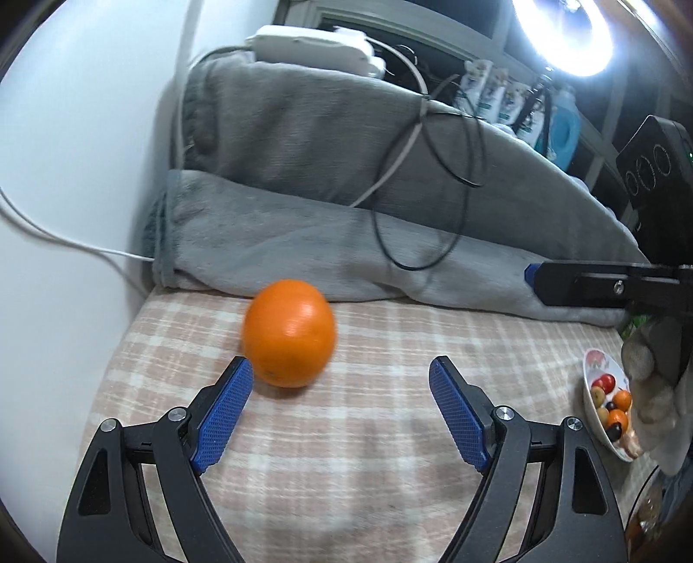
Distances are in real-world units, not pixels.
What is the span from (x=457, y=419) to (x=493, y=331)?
0.23 m

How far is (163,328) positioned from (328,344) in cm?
13.7

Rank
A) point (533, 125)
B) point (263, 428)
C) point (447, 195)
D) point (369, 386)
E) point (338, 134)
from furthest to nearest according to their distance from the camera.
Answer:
point (533, 125), point (447, 195), point (338, 134), point (369, 386), point (263, 428)

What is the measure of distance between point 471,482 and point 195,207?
12.10 inches

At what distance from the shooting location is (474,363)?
0.741ft

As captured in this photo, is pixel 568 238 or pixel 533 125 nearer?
pixel 568 238

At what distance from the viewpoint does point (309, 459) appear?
0.451ft

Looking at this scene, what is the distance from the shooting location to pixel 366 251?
24.2 centimetres

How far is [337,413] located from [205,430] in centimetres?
11.5

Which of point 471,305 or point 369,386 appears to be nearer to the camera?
point 369,386

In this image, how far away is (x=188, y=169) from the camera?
210mm

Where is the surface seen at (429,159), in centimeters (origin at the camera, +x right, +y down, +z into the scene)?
(8.5, -12.5, 22.9)

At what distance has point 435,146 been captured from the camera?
21.9cm

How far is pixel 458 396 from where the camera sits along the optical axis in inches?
3.27

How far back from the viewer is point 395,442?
157 millimetres

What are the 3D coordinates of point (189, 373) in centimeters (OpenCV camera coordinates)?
(-10.7, 6.0, 16.0)

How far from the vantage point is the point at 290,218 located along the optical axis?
0.763 feet

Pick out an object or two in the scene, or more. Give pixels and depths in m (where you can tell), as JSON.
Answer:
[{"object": "bed", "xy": [367, 432], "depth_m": 0.160}, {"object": "wall", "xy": [87, 152]}, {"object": "folded grey blanket", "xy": [303, 173], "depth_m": 0.236}]
